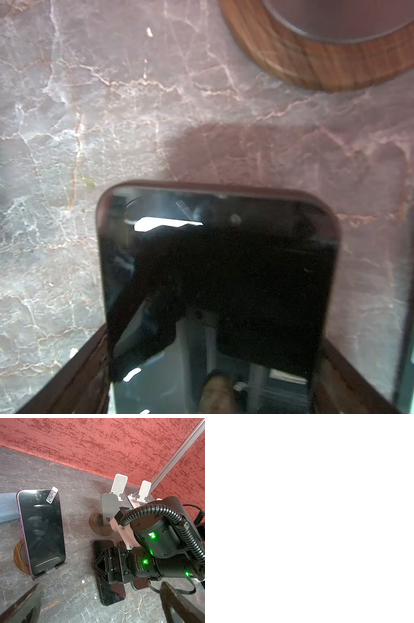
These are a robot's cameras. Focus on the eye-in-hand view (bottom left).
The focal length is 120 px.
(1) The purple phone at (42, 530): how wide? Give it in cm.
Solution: ~6.9 cm
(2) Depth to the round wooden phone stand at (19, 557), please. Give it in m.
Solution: ~0.243 m
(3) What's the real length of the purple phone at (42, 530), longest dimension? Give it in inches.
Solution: ~5.7 in
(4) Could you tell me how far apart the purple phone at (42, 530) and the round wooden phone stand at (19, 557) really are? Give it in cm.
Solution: ~8.6 cm
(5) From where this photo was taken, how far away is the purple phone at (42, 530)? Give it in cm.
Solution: ~21.6 cm
